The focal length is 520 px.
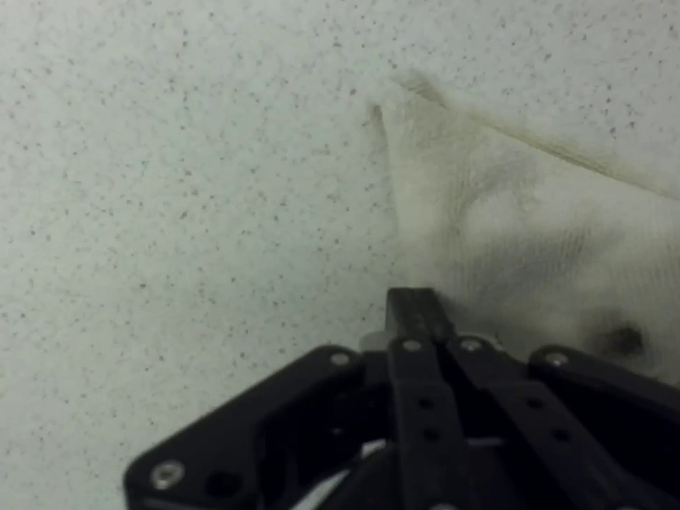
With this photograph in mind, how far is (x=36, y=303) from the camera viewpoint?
22.1 centimetres

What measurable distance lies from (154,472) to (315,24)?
6.29 inches

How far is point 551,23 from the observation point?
7.46 inches

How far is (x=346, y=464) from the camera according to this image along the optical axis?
0.120 meters

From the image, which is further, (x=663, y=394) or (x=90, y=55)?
(x=90, y=55)

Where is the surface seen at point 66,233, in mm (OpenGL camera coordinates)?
(-114, 9, -211)

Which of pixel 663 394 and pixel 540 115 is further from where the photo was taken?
pixel 540 115

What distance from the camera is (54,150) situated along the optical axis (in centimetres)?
20.1

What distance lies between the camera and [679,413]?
10.4 cm

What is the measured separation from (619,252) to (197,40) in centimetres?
16.3

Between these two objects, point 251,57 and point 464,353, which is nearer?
point 464,353

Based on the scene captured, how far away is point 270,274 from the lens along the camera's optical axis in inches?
8.53

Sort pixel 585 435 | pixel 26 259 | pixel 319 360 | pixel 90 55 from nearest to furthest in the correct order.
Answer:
pixel 585 435
pixel 319 360
pixel 90 55
pixel 26 259

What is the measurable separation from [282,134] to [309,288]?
0.212 feet

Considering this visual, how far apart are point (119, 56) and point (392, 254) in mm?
130

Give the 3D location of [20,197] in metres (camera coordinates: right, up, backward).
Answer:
(-0.131, 0.024, -0.206)

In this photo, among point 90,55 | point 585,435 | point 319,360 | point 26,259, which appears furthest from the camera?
point 26,259

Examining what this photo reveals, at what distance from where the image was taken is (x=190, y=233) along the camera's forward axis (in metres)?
0.211

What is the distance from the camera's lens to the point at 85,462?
24.5 centimetres

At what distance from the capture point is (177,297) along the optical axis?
22.0 cm

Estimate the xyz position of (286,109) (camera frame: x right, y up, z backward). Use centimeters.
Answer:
(-2.1, 5.5, -19.7)

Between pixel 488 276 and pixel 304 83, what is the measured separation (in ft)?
0.317

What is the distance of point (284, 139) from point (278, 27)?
0.040 metres
